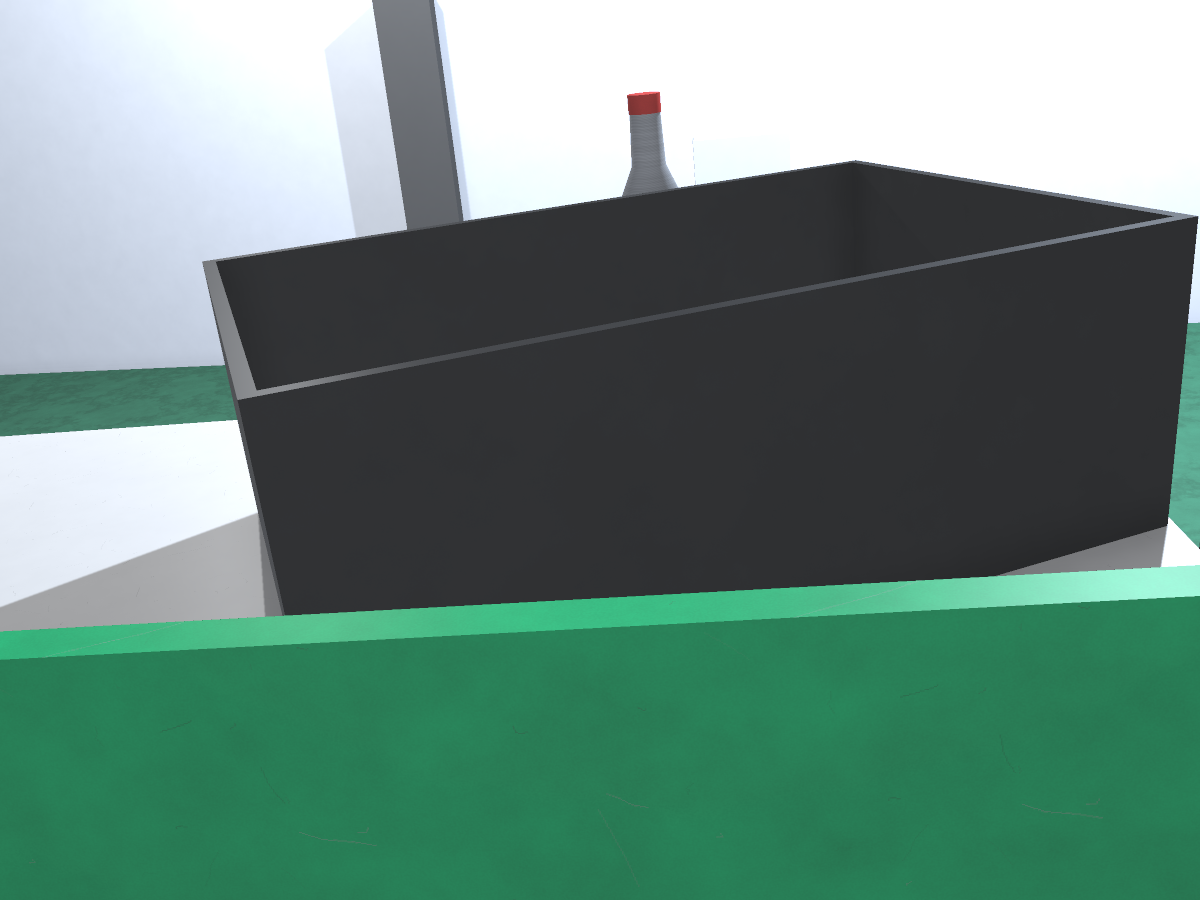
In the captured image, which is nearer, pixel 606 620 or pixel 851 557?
pixel 606 620

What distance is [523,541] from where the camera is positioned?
2.076 feet

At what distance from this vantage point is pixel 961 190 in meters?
0.931

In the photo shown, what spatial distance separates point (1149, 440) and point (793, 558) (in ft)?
0.907

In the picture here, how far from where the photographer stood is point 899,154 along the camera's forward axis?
3.124 m

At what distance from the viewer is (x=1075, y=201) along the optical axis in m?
0.815

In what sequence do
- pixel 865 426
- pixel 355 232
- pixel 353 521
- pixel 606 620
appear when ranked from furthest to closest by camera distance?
pixel 355 232, pixel 865 426, pixel 353 521, pixel 606 620

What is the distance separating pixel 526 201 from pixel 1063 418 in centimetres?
273.4

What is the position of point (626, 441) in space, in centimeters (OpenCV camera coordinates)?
(1.5, -0.5, 63.6)

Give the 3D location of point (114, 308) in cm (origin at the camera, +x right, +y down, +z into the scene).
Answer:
(-156.5, -45.6, 367.6)

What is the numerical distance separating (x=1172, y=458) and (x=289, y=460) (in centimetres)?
59.5

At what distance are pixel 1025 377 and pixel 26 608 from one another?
2.399ft

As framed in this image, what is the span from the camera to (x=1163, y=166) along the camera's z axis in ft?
9.947

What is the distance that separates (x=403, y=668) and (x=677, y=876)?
12.7 centimetres

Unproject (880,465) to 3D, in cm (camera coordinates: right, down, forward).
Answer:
(17.3, 1.0, 70.4)

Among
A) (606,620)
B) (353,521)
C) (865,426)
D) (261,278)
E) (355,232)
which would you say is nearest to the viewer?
(606,620)

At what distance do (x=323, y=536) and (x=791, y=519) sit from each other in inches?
10.98

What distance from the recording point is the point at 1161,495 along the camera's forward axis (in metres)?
0.799

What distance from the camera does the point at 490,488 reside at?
0.615 metres

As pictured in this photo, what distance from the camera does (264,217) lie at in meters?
3.479

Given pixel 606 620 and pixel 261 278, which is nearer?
pixel 606 620

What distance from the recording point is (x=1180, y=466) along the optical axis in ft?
7.582

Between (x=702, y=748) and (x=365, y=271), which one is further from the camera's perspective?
(x=365, y=271)
